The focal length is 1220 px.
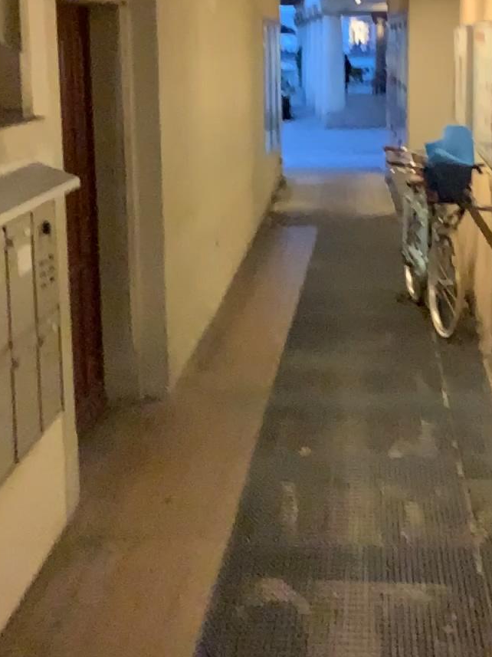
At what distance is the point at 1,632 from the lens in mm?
4042

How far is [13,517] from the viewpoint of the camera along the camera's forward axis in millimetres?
4165

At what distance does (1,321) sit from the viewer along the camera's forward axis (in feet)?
12.5

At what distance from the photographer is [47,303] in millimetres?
4459

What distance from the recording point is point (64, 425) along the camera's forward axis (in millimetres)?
4868

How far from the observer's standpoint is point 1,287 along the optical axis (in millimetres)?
3784

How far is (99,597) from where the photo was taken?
14.1ft

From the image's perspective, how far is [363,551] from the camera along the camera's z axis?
4.65 meters
